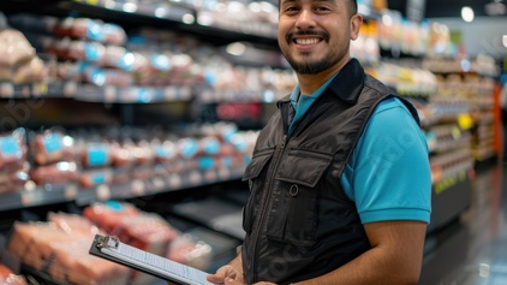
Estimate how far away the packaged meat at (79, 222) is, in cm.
243.9
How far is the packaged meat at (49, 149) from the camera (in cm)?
244.7
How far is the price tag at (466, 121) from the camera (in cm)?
760.2
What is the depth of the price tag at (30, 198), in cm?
217.2
